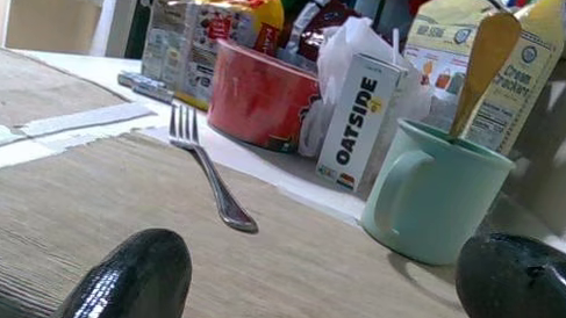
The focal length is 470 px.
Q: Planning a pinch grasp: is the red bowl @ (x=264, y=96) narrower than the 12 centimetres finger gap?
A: yep
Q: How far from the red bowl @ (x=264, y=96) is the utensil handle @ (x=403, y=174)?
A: ~20.1 centimetres
